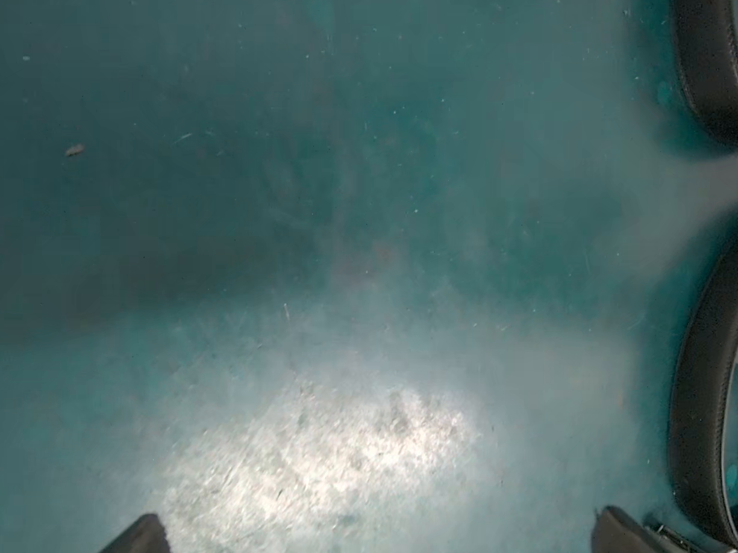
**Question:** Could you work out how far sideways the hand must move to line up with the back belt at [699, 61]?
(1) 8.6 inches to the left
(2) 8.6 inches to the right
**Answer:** (2)

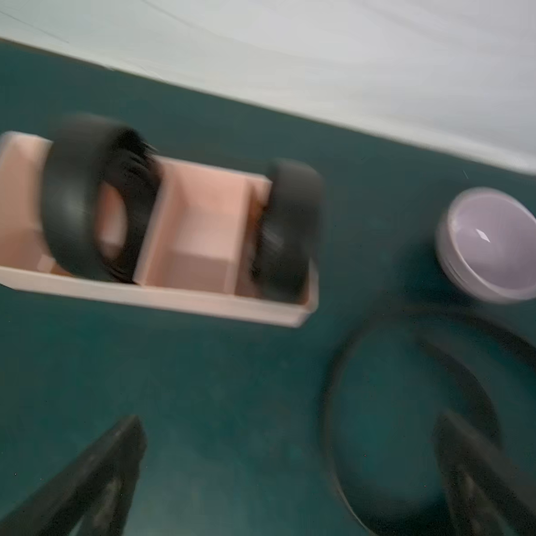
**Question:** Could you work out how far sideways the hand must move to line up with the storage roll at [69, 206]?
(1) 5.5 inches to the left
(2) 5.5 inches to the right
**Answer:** (1)

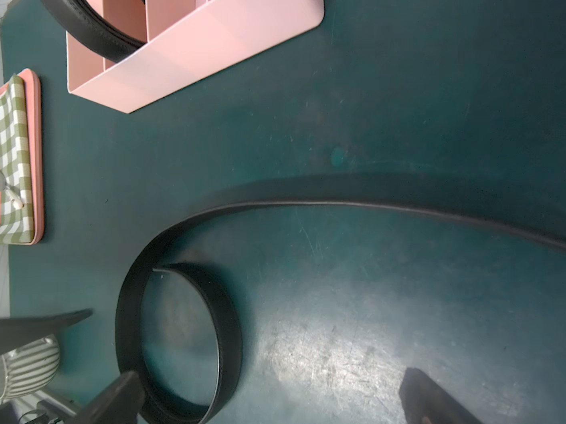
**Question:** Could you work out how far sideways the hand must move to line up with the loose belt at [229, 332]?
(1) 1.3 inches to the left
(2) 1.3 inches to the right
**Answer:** (1)

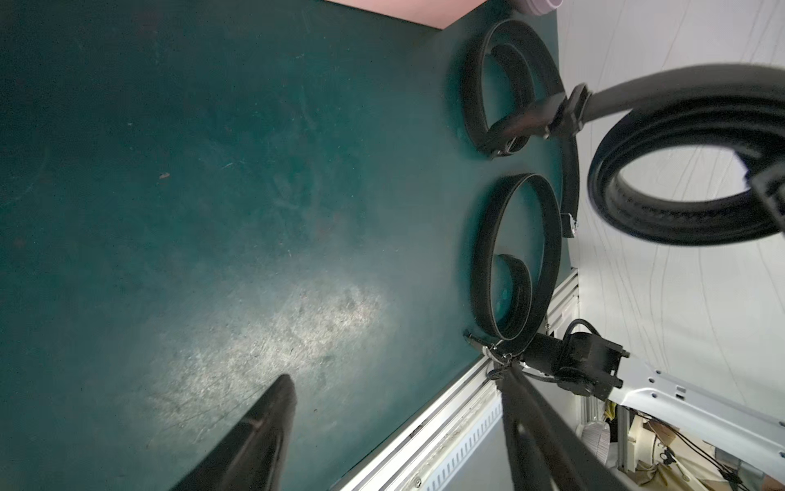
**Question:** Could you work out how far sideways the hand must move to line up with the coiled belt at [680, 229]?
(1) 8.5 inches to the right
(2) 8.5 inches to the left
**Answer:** (1)

